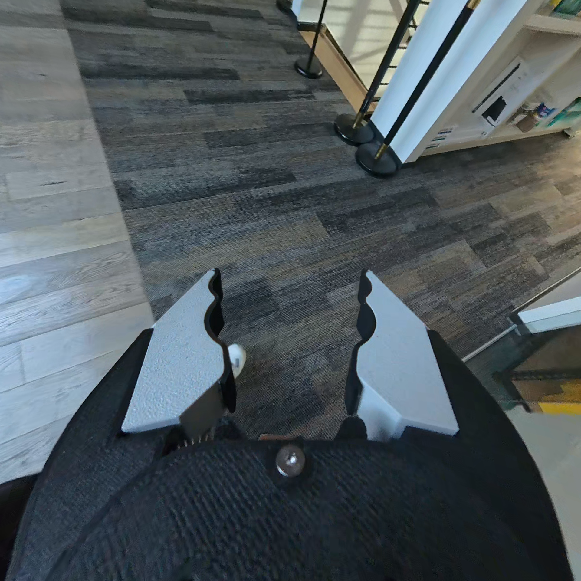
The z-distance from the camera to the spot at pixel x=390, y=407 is 63 mm.
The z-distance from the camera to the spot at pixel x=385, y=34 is 2730 mm.
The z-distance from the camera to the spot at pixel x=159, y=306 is 1081 mm.
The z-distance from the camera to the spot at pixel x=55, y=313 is 974 mm.
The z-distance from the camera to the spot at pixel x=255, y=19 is 2230 mm.
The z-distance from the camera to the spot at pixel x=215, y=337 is 87 mm.
